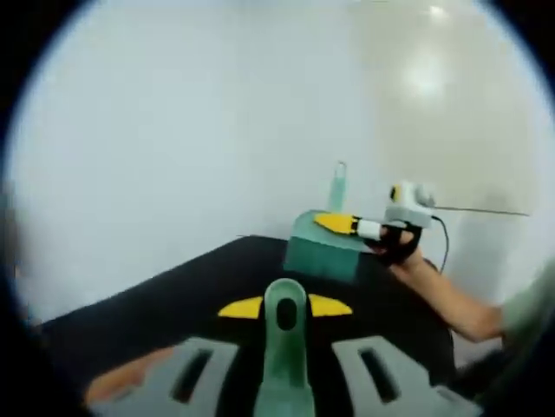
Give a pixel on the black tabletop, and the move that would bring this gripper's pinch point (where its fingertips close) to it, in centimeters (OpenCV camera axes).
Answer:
[174, 300], offset (-25.0, 15.2, 19.4)

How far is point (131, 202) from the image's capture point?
0.35m

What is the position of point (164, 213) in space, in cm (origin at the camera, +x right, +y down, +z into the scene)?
(-35.6, 0.8, 44.5)

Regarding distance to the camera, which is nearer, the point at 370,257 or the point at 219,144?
the point at 370,257

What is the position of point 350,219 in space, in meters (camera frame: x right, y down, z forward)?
(0.089, 0.012, 0.241)

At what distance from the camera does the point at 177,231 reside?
484 mm

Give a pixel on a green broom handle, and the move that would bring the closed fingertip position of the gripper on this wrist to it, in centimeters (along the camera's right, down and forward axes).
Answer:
(286,347), offset (0.3, 3.5, -3.3)

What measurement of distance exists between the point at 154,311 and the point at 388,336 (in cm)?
44.7

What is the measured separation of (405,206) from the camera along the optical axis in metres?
0.21

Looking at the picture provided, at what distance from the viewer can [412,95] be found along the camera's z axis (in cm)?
33.1

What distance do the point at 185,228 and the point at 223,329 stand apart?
0.53m

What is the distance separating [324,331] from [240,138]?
0.72m

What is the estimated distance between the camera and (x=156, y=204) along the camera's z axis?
0.42m

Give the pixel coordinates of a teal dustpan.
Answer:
(321, 247)

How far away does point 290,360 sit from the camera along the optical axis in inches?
3.42

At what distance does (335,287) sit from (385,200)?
28.9cm

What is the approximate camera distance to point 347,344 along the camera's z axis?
0.06 meters

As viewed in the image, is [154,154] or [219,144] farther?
[219,144]

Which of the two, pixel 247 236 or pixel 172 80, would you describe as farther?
pixel 247 236

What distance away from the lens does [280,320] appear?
10.0 cm
